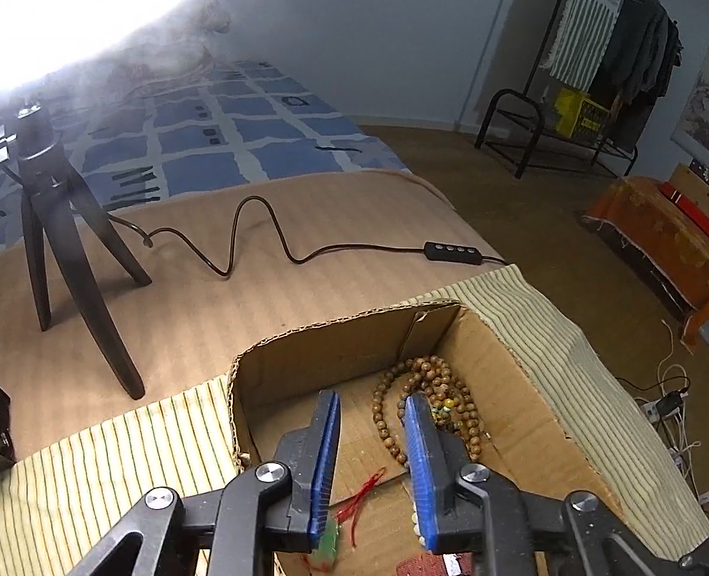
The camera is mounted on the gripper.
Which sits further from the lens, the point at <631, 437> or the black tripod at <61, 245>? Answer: Probably the point at <631, 437>.
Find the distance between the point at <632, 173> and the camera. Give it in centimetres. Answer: 225.5 cm.
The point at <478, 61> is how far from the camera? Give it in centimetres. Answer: About 159.4 cm from the camera.
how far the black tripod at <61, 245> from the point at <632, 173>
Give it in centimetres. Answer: Straight line: 335.5 cm.
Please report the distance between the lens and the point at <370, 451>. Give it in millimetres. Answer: 211 mm.
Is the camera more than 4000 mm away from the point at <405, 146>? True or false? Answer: false
